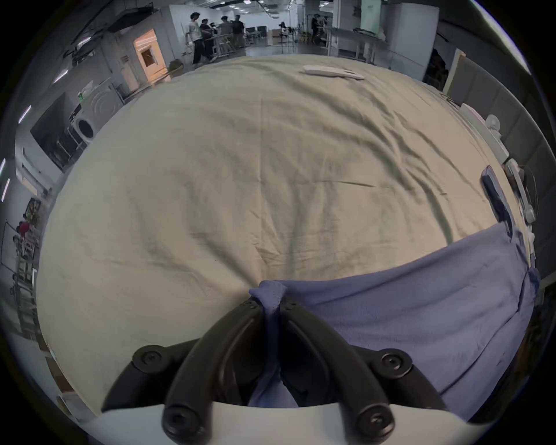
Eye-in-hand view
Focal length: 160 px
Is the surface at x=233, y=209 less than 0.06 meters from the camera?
nope

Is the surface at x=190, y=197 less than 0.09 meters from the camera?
nope

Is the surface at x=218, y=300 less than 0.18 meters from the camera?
yep

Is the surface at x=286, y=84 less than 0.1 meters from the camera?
nope

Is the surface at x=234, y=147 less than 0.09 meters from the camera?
nope

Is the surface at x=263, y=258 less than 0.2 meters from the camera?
yep

